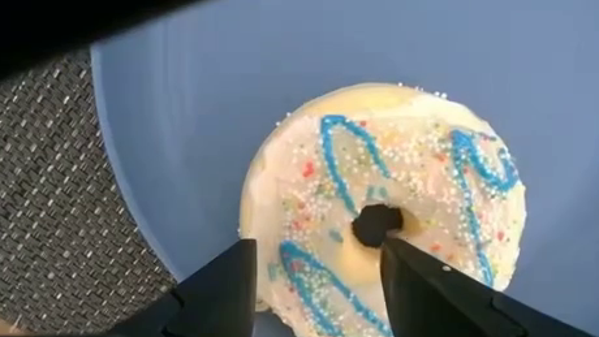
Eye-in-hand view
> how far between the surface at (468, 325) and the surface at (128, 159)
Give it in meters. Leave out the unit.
0.095
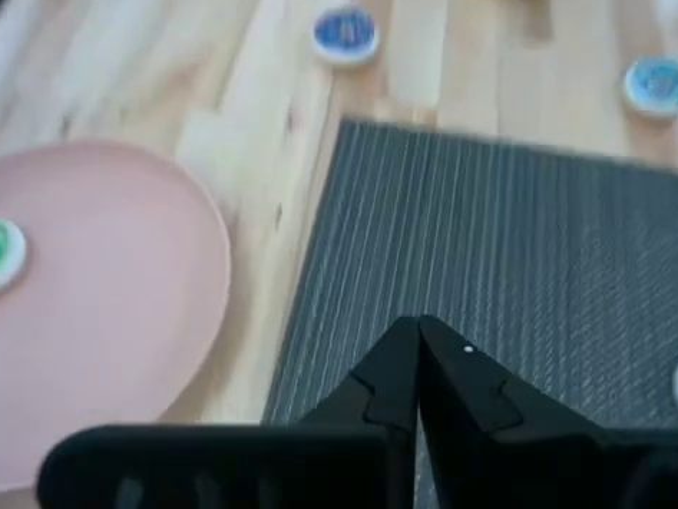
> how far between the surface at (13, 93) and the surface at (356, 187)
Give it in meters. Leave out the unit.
0.259
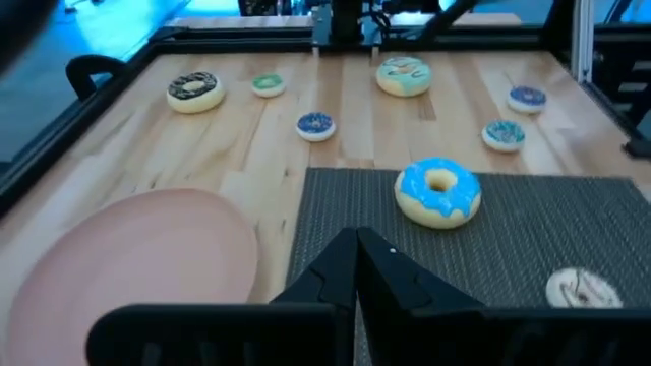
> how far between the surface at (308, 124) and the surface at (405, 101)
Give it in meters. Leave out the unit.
0.157
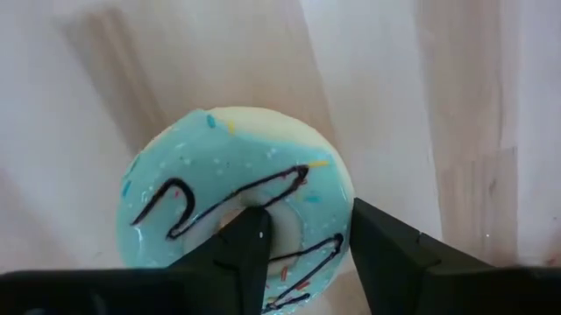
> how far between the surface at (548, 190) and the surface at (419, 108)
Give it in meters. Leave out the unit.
0.092
